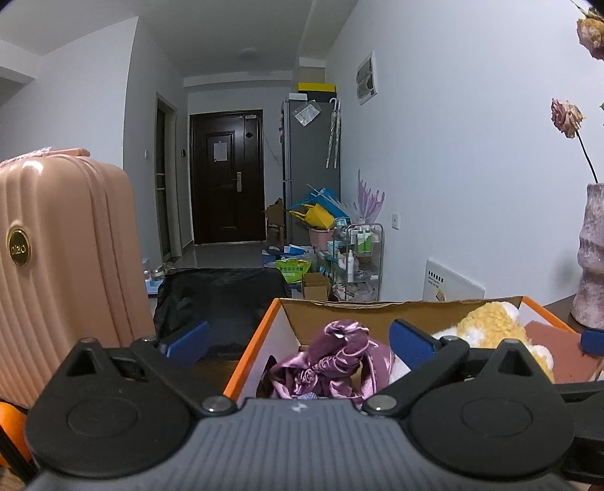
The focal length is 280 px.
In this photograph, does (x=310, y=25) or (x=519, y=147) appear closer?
(x=519, y=147)

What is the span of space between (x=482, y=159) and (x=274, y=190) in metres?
3.819

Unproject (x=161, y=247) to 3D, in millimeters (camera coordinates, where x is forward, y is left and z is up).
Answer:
(3133, 1681, 61)

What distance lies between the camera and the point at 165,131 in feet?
10.775

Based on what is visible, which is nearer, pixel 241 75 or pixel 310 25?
pixel 310 25

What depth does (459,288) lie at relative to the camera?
102.6cm

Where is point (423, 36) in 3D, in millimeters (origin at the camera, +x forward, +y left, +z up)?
(1000, -611, 1074)

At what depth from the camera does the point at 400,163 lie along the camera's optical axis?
1513 millimetres

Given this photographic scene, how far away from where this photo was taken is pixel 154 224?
284.6 centimetres

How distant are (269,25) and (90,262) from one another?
3261 mm

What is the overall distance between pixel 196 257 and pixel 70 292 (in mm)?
3816

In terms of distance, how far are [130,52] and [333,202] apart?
7.653 ft

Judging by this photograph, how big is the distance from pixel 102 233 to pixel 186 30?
3.279 meters

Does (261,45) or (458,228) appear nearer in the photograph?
(458,228)

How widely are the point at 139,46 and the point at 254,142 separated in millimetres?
2520

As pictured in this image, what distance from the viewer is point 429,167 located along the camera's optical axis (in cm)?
121.8

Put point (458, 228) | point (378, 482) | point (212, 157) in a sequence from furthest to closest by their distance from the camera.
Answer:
point (212, 157)
point (458, 228)
point (378, 482)

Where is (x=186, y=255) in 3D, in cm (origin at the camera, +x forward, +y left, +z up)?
(384.3, 164.1, -4.1)

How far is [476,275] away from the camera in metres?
0.933

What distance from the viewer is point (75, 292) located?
14.6 centimetres

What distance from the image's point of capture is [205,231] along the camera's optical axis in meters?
4.433

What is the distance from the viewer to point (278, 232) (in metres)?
4.055

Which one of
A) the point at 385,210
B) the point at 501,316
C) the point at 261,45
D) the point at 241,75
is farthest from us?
the point at 241,75
